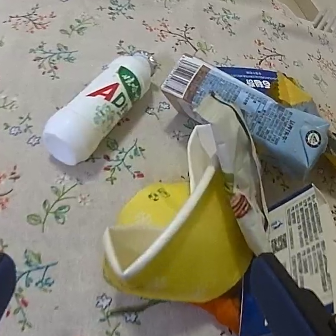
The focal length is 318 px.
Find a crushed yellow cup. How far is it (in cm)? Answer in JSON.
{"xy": [176, 255], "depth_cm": 12.2}
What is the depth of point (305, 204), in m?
0.167
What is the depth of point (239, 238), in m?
0.143
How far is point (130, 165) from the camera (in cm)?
22.9
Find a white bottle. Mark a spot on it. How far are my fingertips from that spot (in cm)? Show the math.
Where the fingertips would meet: at (132, 254), depth ≈ 13.1 cm
White bottle: at (97, 108), depth ≈ 20.9 cm
Forward = object depth - fingertip depth = 20.9 - 13.1 = 7.8 cm
Right of the fingertips ≈ -2.4 cm
Down from the fingertips ≈ -7.7 cm
Straight-line distance = √(forward² + right² + down²) = √(7.8² + (-2.4)² + (-7.7)²) = 11.2 cm
